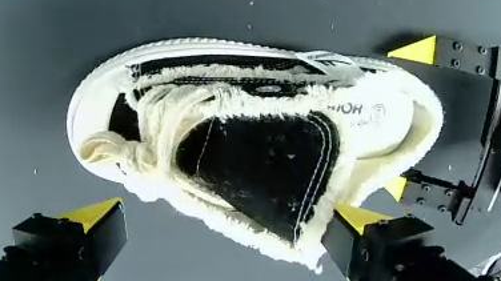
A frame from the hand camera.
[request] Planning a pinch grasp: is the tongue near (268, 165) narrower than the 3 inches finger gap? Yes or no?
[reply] yes
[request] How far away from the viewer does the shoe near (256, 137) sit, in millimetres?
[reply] 112 millimetres
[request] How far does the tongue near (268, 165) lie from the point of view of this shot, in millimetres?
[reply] 109 millimetres
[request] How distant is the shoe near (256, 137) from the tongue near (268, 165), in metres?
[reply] 0.012 metres
